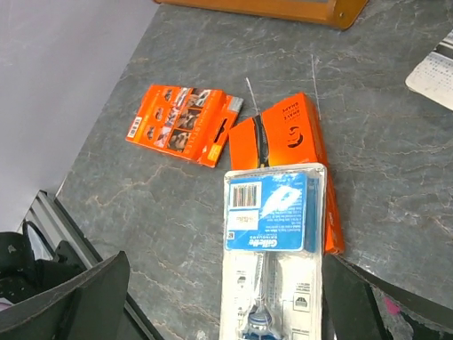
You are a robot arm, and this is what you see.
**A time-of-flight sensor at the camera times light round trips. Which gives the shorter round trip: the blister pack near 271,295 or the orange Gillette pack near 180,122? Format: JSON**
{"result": "the blister pack"}

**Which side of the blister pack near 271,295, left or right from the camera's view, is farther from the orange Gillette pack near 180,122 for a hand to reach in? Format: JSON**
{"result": "right"}

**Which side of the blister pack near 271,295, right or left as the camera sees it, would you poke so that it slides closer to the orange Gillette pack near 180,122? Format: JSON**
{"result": "right"}

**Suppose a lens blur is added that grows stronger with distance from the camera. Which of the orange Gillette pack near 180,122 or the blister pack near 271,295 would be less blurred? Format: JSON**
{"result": "the blister pack"}

